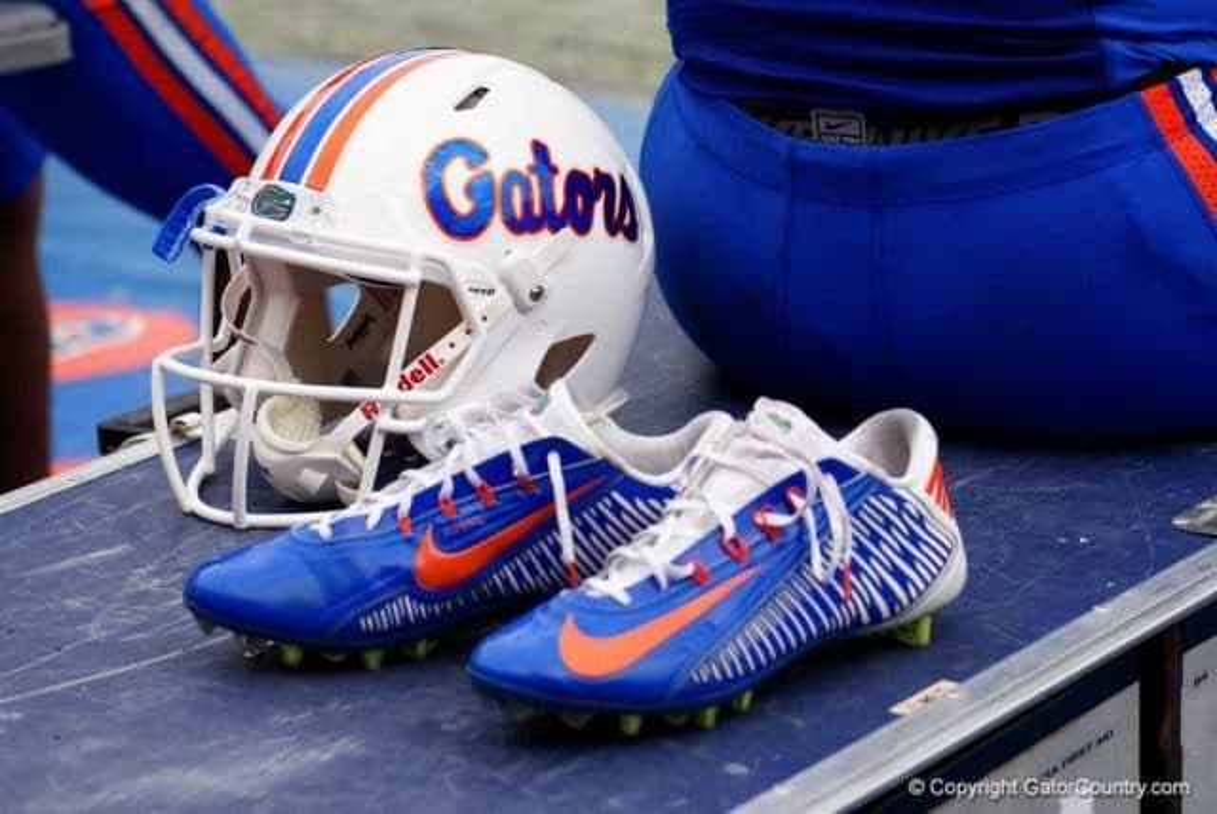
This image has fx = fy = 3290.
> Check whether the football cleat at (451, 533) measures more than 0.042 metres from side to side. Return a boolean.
True
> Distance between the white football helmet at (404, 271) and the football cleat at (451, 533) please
About 0.18 metres, straight-line.
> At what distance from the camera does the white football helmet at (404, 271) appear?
The camera is 1.69 metres from the white football helmet at (404, 271).
